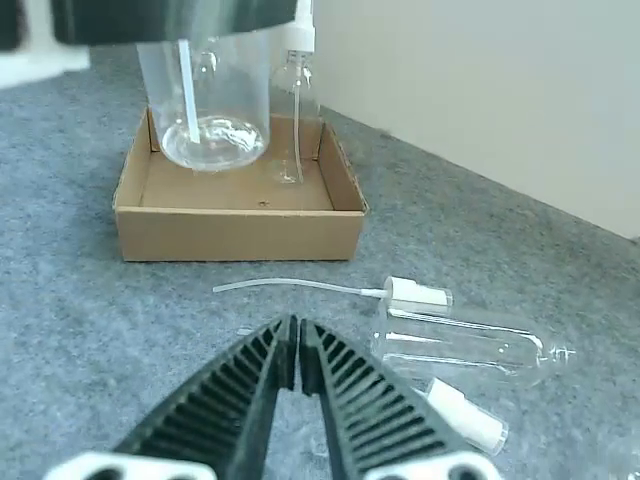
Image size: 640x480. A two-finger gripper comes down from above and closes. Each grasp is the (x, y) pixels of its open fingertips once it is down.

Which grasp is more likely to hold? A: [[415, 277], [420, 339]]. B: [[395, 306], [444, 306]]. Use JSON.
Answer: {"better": "A", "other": "too_narrow"}

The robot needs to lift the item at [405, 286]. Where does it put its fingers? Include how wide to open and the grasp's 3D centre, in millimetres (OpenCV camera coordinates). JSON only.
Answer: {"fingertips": [[396, 270], [421, 344]], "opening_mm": 63, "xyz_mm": [49, 41, 288]}

